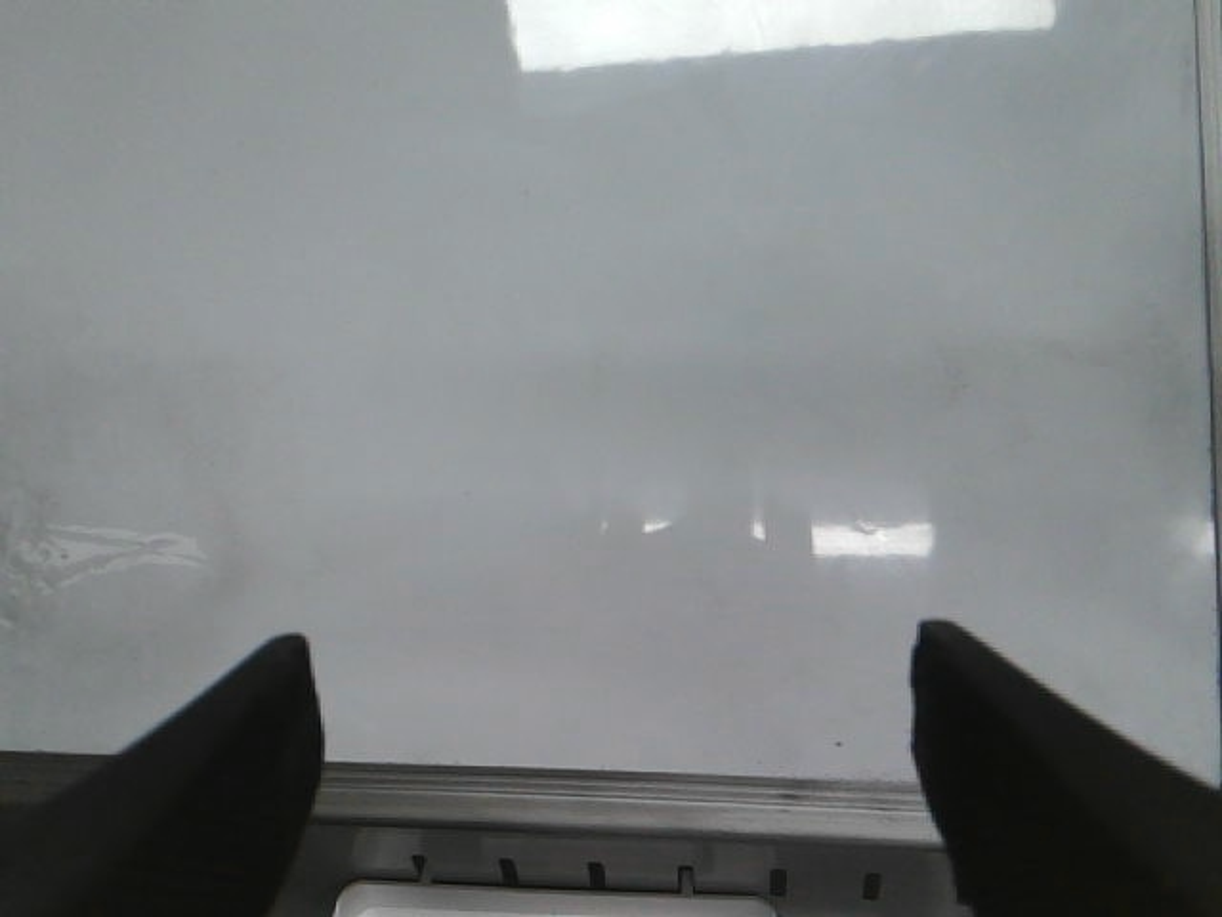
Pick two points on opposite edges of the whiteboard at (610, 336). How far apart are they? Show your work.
Actual size ≈ 23.1 cm
Edge pixels: (610, 67), (610, 767)
Size in the image = 767 − 67 = 700 px
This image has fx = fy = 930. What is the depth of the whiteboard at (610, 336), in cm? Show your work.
Distance from the camera = focal length × actual size / size in the image = 930 × 23.1 / 700 = 30.7 cm
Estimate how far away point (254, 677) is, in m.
0.099
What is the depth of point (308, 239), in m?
0.323
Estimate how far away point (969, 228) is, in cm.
30.0
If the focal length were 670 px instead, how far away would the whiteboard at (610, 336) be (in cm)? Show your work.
Distance from the camera = focal length × actual size / size in the image = 670 × 23.1 / 700 = 22.1 cm
